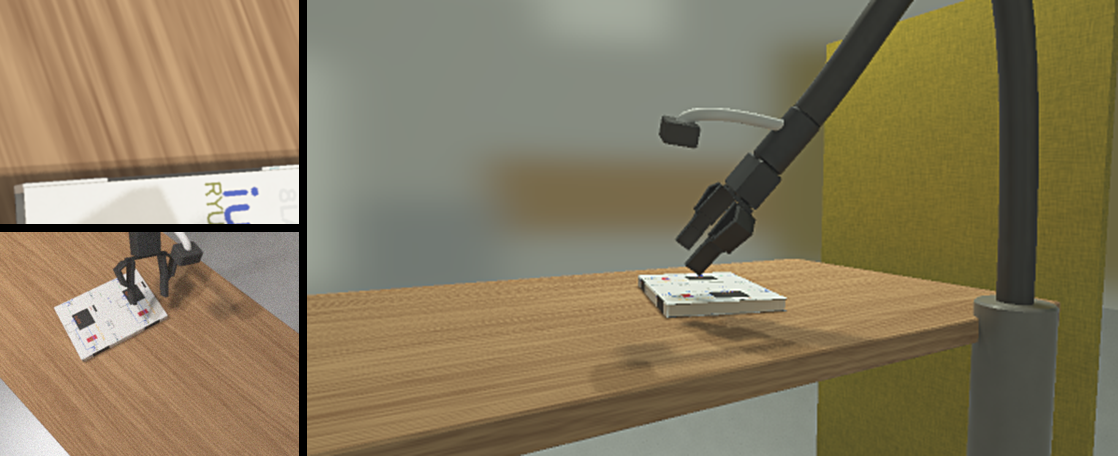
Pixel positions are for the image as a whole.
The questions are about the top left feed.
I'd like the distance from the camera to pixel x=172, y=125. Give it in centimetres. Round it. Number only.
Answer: 21
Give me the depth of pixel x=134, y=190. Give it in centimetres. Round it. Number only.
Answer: 19
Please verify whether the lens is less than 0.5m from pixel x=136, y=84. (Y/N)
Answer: Y
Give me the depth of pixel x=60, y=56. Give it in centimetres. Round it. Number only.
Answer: 20
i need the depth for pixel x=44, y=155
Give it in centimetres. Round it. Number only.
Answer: 20
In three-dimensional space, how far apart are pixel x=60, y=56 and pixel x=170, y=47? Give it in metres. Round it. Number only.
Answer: 0.03
